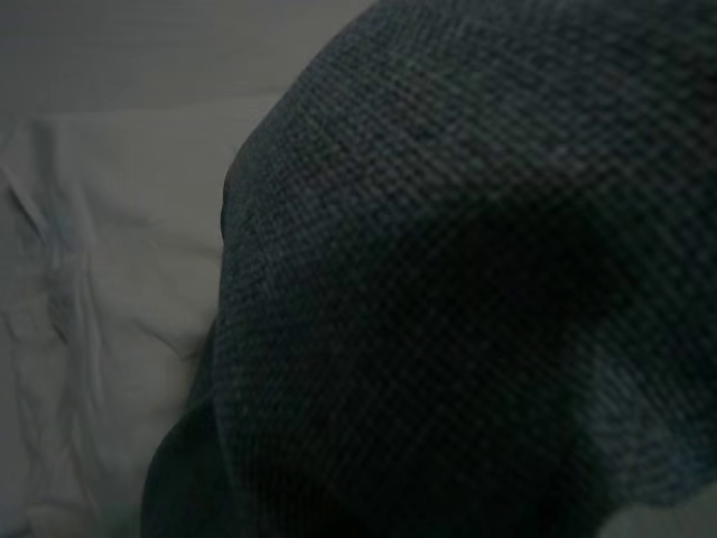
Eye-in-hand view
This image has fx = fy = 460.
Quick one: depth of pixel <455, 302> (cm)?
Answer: Looks like 6.7 cm.
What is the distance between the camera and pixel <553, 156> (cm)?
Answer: I'd say 6.1 cm.
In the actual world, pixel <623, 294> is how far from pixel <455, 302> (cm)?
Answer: It's about 2.2 cm.
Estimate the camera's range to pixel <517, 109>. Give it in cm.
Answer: The depth is 6.4 cm.
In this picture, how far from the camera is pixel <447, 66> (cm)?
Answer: The camera is 6.7 cm from pixel <447, 66>.
